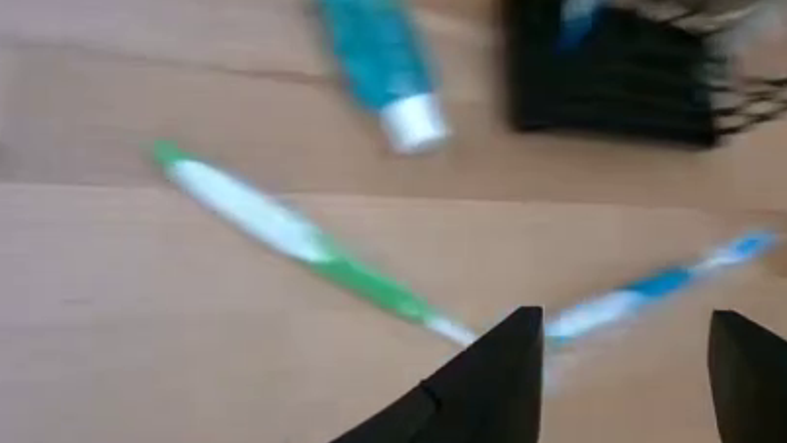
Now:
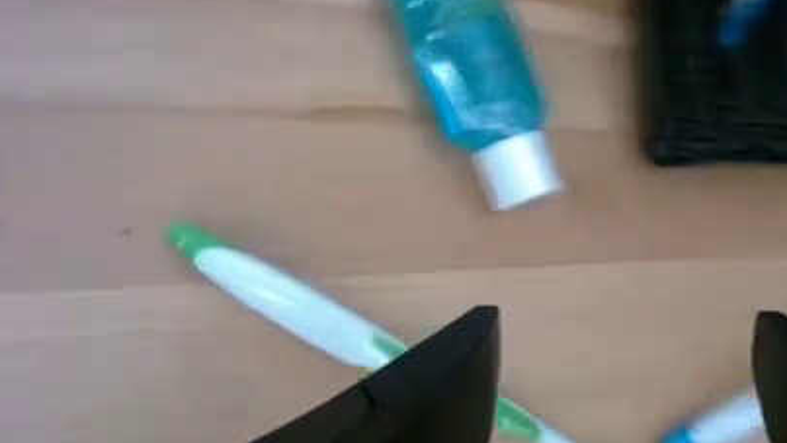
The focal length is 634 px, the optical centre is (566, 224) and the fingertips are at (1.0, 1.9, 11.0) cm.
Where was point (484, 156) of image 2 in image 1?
[388, 111]
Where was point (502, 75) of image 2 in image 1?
[402, 54]
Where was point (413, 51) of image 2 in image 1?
[336, 34]
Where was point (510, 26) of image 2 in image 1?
[408, 23]
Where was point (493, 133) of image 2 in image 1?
[395, 95]
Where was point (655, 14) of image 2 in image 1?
[514, 24]
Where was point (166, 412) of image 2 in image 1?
[149, 281]
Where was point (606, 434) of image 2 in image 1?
[480, 320]
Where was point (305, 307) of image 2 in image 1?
[257, 212]
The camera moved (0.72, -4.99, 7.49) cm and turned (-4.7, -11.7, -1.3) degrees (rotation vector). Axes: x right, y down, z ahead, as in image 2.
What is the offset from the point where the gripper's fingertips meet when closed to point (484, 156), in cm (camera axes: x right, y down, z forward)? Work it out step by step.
In image 1: (388, 111)
Lens distortion: small
Without the rotation = (388, 111) rotated by (4.7, 11.7, 1.3) degrees = (523, 59)
Disparity in y = 59 - 156 = -97 px
Pixels from centre = 59 - 224 = -165 px
Depth = (focal length * move down - pixels from centre * move ahead) / disparity = (634 * (-4.99) - (-165) * 7.49) / (-97) = (-3163.66 - (-1235.85)) / (-97) = -1927.81 / (-97) = 19.9 cm
Right of the camera = (x - centre x) * depth / focal length = (484 - 566) * 19.9 / 634 = -2.6 cm
Down from the camera = (y - centre y) * depth / focal length = (156 - 224) * 19.9 / 634 = -2.1 cm
Offset = (right, down, depth) - fingertips = (-2.6, -2.1, 19.9) - (1.0, 1.9, 11.0) = (-3.6, -4.0, 8.9) cm
If I closed now, would that point be between the fingertips? no
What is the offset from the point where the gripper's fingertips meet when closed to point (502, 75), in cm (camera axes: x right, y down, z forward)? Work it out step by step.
In image 1: (402, 54)
Lens distortion: small
Without the rotation = (402, 54) rotated by (4.7, 11.7, 1.3) degrees = (537, 1)
Disparity in y = 1 - 75 = -74 px
Pixels from centre = 1 - 224 = -223 px
Depth = (focal length * move down - pixels from centre * move ahead) / disparity = (634 * (-4.99) - (-223) * 7.49) / (-74) = (-3163.66 - (-1670.27)) / (-74) = -1493.39 / (-74) = 20.2 cm
Right of the camera = (x - centre x) * depth / focal length = (502 - 566) * 20.2 / 634 = -2.0 cm
Down from the camera = (y - centre y) * depth / focal length = (75 - 224) * 20.2 / 634 = -4.7 cm
Offset = (right, down, depth) - fingertips = (-2.0, -4.7, 20.2) - (1.0, 1.9, 11.0) = (-3.0, -6.6, 9.2) cm
If I closed now, would that point be between the fingertips? no
